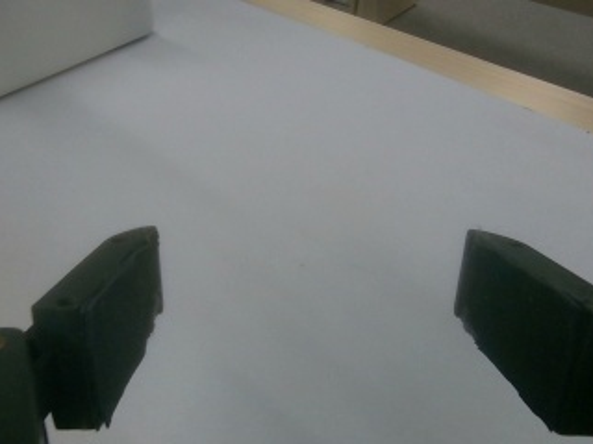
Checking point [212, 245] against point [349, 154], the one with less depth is point [212, 245].
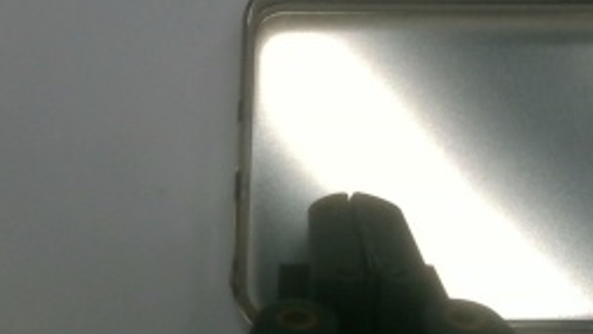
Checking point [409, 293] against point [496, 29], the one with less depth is point [409, 293].
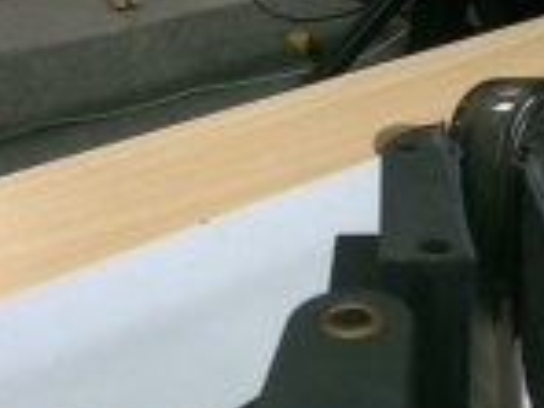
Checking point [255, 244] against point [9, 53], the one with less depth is point [255, 244].
